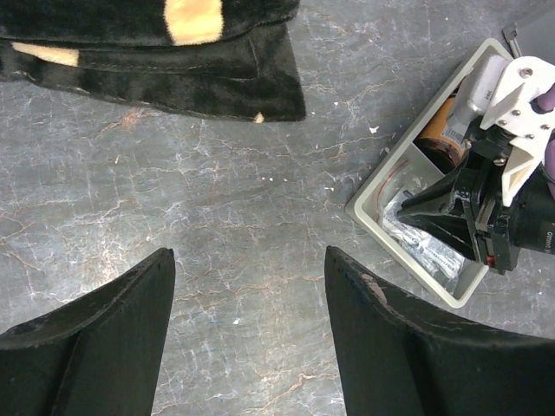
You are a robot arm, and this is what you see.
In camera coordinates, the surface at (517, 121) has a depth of 0.196 m.
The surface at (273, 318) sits 0.340 m from the camera.
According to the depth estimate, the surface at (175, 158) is 0.324 m from the camera.
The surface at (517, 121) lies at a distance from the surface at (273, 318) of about 0.239 m.
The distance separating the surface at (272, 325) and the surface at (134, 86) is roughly 0.242 m.
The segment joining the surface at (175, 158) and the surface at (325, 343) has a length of 0.219 m.
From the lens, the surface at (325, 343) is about 0.353 m away.
